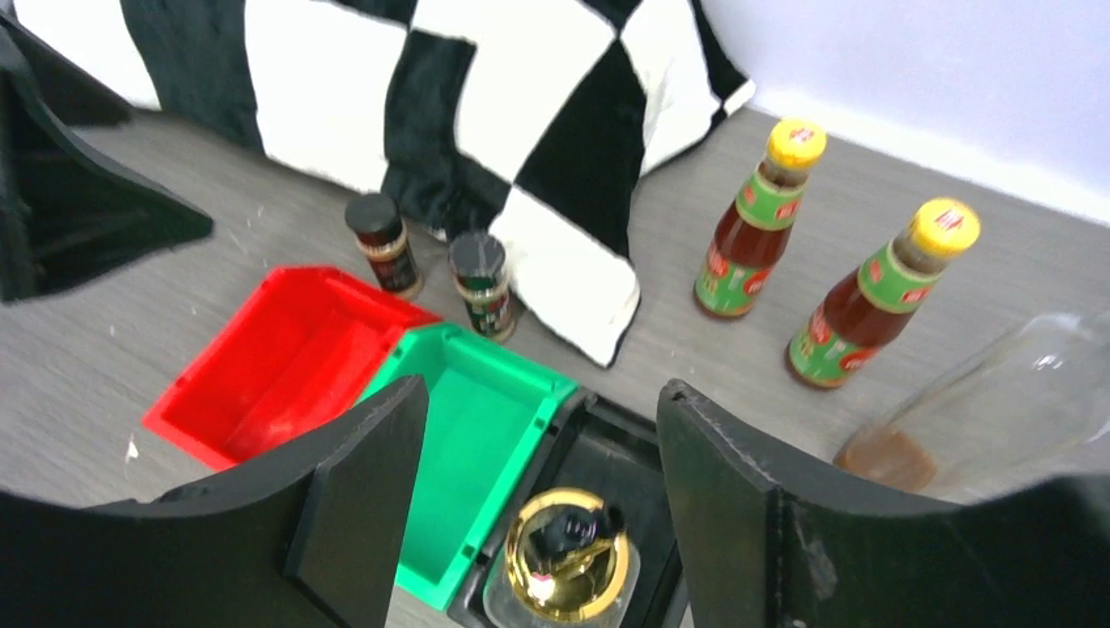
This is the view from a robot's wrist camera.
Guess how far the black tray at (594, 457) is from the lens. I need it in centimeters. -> 43.3 cm
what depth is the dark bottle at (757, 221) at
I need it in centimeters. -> 38.4 cm
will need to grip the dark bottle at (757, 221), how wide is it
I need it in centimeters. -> 4.3 cm
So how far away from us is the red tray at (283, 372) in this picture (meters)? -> 0.472 m
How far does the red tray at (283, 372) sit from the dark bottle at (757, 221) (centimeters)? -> 39.0 cm
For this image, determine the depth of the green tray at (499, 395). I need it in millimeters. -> 459 mm
